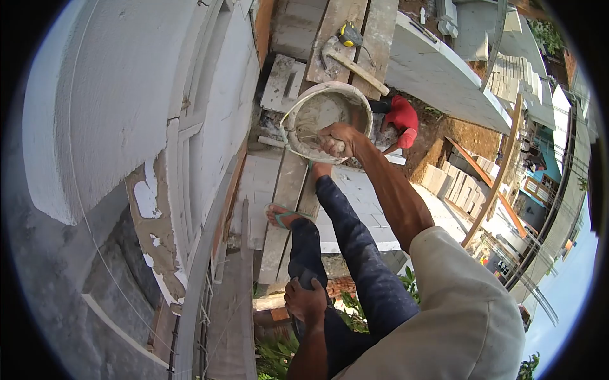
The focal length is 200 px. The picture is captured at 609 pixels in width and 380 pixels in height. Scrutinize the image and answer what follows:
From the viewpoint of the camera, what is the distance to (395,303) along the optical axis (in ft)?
1.46

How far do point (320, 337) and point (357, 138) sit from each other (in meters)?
0.49

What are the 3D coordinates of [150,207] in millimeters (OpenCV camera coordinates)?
(-267, 31, 257)

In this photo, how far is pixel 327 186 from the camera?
777 mm

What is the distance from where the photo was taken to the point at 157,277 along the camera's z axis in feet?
1.14

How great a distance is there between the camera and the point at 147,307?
3.471 ft

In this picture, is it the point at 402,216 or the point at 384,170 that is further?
the point at 384,170

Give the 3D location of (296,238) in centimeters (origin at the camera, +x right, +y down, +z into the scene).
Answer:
(-3.8, 21.0, 81.5)

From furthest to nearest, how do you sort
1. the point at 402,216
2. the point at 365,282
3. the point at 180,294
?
the point at 365,282 → the point at 180,294 → the point at 402,216

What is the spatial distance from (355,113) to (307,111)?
0.589 feet

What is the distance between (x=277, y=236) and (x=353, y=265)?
0.51 meters

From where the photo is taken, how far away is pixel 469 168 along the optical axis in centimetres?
242.7

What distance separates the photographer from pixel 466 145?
9.003 ft

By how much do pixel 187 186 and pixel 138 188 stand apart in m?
0.13

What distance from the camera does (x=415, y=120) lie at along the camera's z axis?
1989mm

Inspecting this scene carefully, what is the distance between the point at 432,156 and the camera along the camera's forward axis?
9.565 feet

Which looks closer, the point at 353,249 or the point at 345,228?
the point at 353,249

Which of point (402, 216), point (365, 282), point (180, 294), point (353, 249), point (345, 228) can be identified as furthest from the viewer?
point (345, 228)

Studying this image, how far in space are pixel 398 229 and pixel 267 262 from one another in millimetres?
924

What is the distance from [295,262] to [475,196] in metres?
3.10

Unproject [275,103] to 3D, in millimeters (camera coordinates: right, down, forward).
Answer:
(-285, -819, 1738)

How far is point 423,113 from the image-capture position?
2567 millimetres
